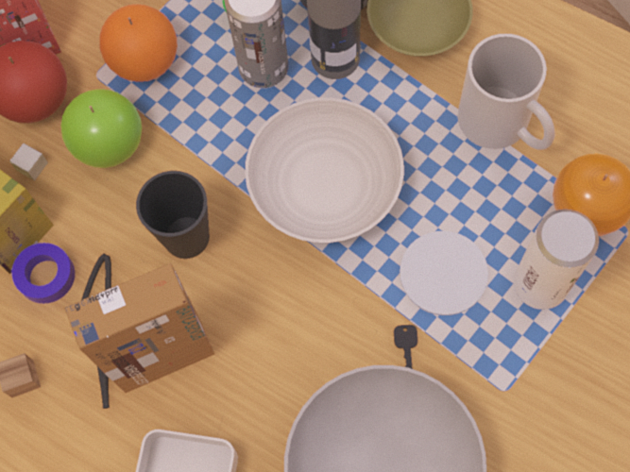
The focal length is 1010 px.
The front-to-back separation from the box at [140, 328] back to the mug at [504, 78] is 22 cm.
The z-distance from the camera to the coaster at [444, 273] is 98 cm.
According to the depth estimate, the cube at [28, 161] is 101 cm from the camera.
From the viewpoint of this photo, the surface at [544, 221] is 86 cm away.
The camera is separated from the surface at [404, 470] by 91 cm.
